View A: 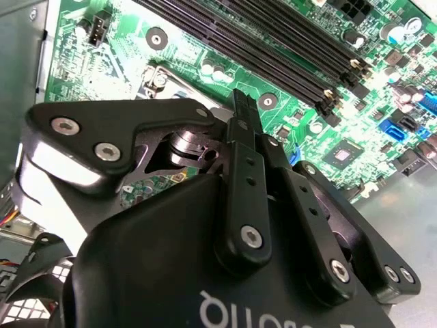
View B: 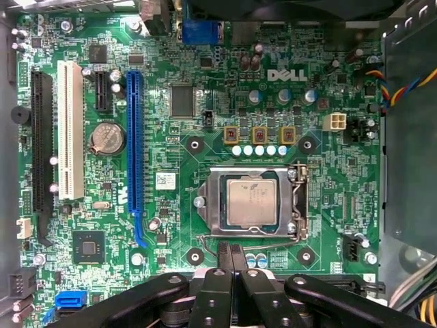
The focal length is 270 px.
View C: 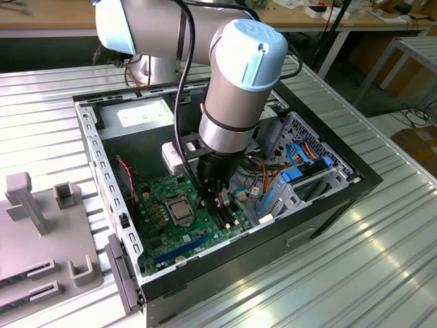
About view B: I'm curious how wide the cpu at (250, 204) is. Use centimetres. 3.2
